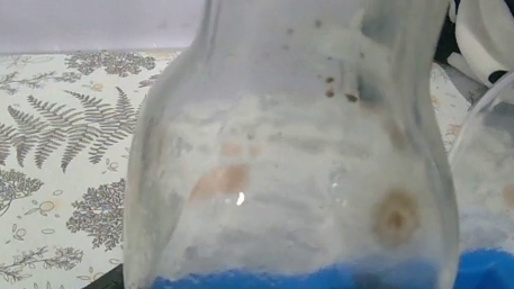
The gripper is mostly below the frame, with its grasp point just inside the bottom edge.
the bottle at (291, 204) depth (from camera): 7 cm
